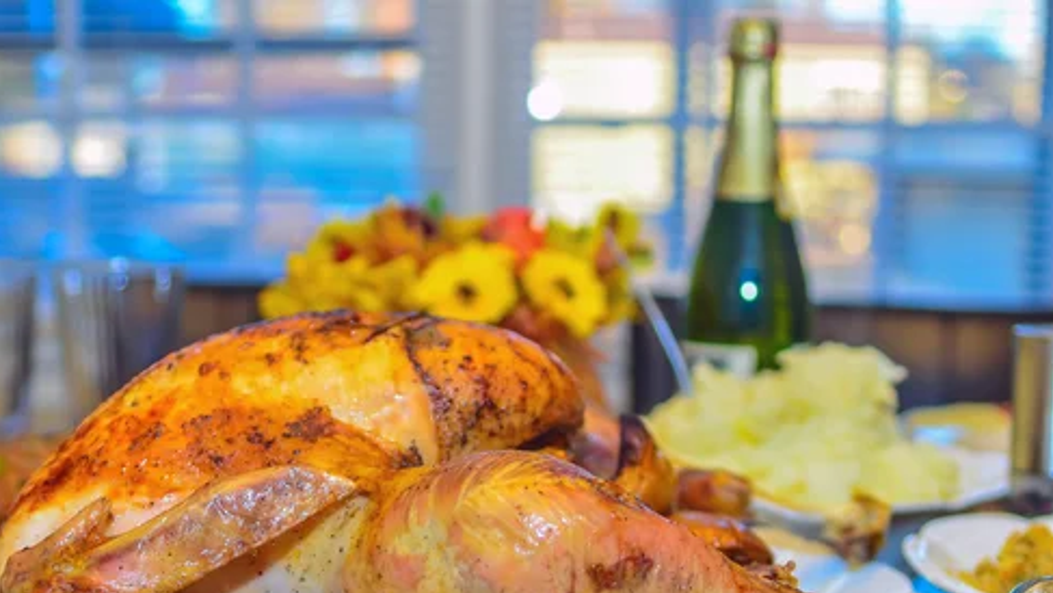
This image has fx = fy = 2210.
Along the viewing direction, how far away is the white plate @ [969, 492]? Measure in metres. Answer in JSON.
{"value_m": 1.30}
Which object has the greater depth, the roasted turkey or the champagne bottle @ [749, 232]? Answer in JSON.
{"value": "champagne bottle"}
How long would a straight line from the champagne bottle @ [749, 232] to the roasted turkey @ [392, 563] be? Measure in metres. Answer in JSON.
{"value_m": 0.75}
